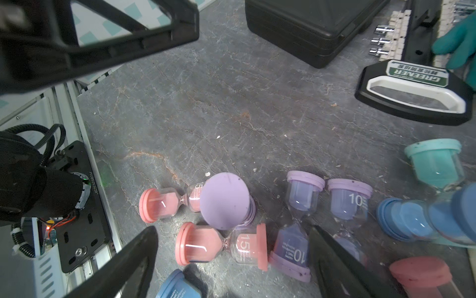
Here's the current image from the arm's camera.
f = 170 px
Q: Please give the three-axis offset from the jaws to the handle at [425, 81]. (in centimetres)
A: right 27.3, up 5.7, forward 19.2
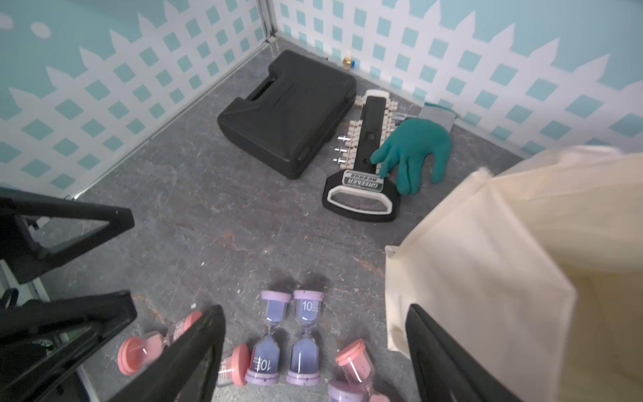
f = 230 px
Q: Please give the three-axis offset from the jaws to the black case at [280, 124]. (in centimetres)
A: left 7.1, up 1.2, forward 36.0
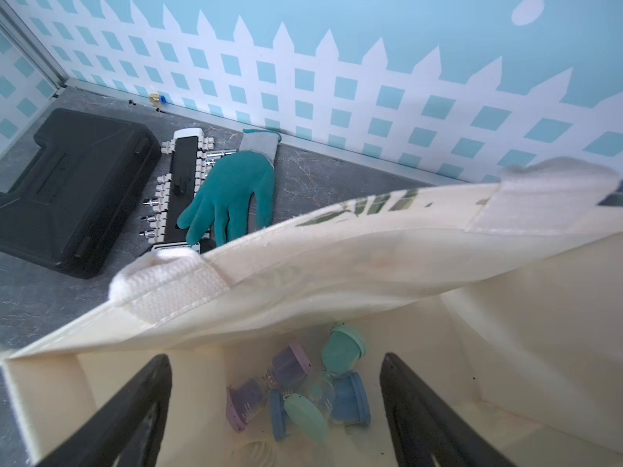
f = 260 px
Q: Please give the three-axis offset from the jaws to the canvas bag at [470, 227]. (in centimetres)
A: right 8.5, up 3.6, forward 4.2
